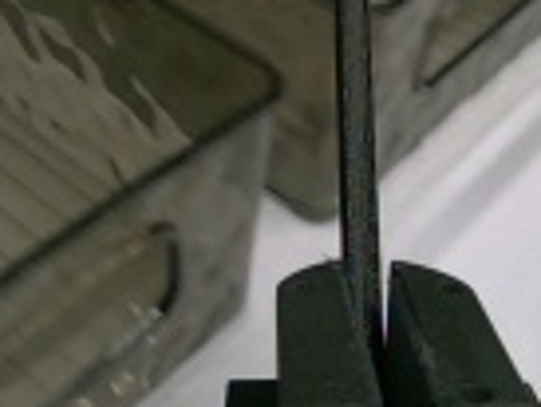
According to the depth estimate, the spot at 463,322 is 0.092 m from the camera.
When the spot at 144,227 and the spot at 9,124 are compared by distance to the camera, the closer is the spot at 144,227.
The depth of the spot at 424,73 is 0.249 m.
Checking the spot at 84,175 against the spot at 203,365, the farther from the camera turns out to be the spot at 84,175.
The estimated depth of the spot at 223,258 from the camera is 0.205 m.
